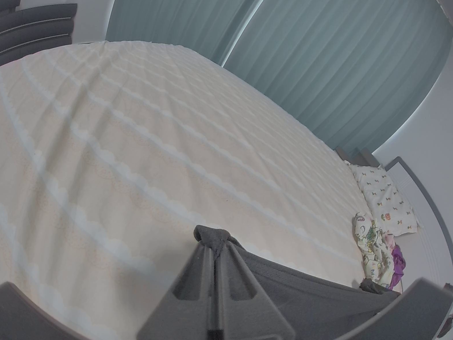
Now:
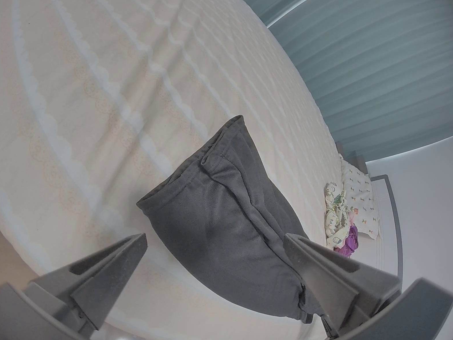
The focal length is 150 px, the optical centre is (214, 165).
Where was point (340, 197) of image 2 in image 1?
[373, 229]
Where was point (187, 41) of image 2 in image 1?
[80, 175]
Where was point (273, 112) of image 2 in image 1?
[260, 202]
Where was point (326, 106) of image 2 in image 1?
[311, 118]
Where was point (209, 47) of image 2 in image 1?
[124, 159]
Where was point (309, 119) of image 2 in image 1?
[305, 154]
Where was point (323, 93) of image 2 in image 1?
[303, 106]
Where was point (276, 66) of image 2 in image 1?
[245, 111]
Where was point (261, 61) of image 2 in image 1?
[221, 119]
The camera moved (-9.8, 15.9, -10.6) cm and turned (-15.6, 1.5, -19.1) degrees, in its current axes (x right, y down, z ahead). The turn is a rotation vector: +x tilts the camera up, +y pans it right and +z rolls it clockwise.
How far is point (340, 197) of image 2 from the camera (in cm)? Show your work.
Match in image 1: (373, 229)
Lens distortion: too large to triangulate
Depth ~ 54.3 cm
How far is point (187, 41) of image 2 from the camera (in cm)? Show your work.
Match in image 1: (80, 175)
Lens distortion: too large to triangulate
Depth ~ 23.1 cm
